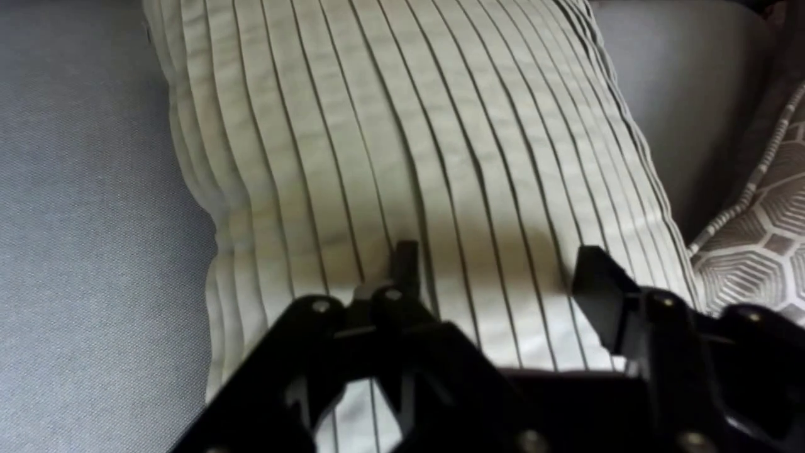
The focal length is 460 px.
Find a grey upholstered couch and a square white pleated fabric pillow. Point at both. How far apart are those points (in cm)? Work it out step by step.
Grey upholstered couch: at (107, 241), depth ≈ 27.5 cm
Square white pleated fabric pillow: at (387, 121), depth ≈ 19.5 cm
Difference across the image ≈ 17.8 cm
Depth difference = 27.5 − 19.5 = 8.0 cm
Distance = √(difference across the image² + depth difference²) = √(17.8² + 8.0²) = 19.5 cm
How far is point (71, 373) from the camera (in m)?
0.250
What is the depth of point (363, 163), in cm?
18.9
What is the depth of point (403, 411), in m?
0.107
